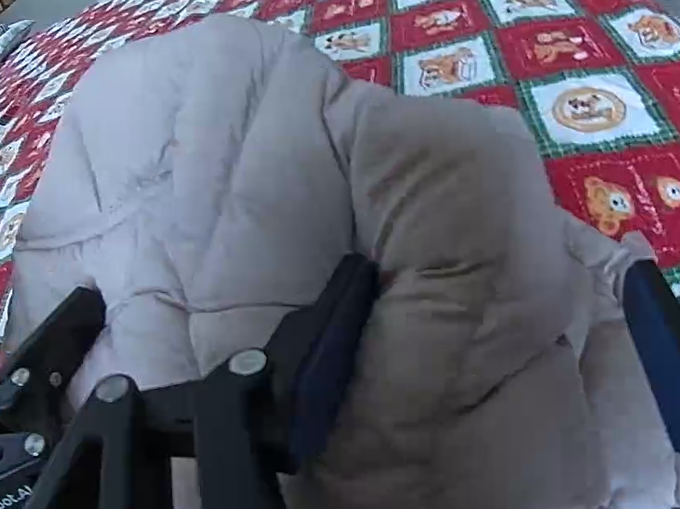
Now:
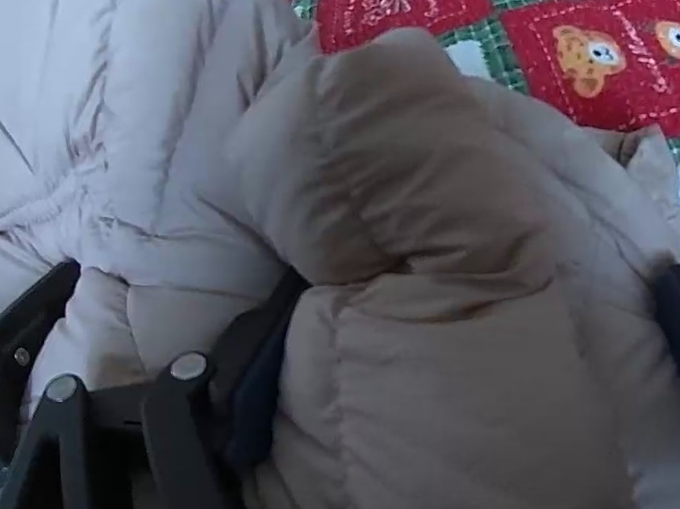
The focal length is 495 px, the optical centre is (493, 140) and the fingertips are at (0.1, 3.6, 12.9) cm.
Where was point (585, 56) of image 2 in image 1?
[607, 204]
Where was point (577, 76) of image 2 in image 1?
[601, 218]
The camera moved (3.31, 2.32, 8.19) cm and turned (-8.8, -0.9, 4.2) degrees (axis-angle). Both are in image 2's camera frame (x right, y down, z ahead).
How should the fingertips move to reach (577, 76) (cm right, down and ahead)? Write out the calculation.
Match in image 1: (601, 218)
Lens distortion: too large to triangulate
Depth ≈ 19.1 cm
Right of the camera = (x - centre x) · depth / focal length = (577 - 493) · 19.1 / 495 = 3.2 cm
Down from the camera = (y - centre y) · depth / focal length = (76 - 140) · 19.1 / 495 = -2.5 cm
From the fingertips = (right, down, depth) - fingertips = (3.2, -2.5, 19.1) - (0.1, 3.6, 12.9) = (3.1, -6.1, 6.2) cm
Between the fingers? no
